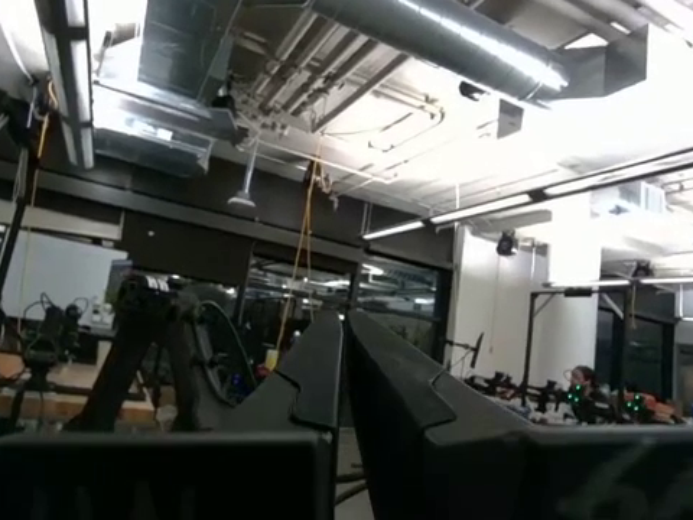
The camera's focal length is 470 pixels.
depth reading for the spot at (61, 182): 4.23 m
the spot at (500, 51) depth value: 2.28 m
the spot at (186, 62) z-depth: 2.67 m
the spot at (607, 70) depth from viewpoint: 2.50 m
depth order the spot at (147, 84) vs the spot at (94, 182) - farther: the spot at (94, 182)
